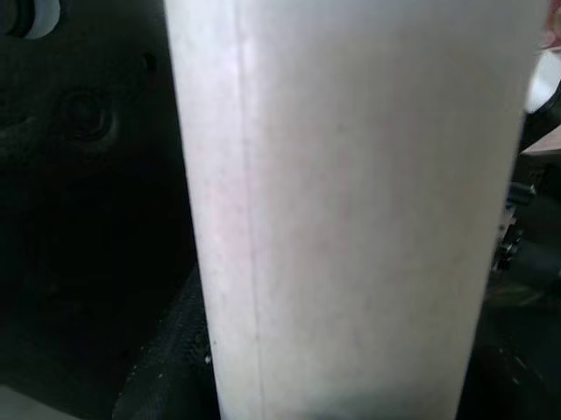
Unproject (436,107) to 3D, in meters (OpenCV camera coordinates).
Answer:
(0.020, -0.013, 0.045)

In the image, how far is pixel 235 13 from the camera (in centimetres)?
4.4

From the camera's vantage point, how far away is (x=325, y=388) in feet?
0.176

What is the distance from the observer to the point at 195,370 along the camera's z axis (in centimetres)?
6.2

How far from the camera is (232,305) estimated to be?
5.5 cm

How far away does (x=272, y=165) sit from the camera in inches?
1.92

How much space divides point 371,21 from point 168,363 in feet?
0.198

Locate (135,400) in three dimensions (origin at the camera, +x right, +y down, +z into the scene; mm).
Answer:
(-23, 31, 56)

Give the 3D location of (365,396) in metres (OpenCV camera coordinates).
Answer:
(0.013, 0.029, 0.054)

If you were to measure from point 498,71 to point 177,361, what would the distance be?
6.6 cm

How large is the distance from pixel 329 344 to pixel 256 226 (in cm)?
2.0

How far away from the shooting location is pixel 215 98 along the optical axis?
5.0 centimetres

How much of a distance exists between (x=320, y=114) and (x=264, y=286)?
0.085 feet

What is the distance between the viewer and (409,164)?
0.155ft

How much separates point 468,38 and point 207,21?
0.108 feet

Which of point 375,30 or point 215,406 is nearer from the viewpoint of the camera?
point 375,30

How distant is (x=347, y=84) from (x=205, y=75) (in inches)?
0.79

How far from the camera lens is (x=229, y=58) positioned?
4.7 centimetres

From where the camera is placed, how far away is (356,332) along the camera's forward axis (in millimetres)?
52
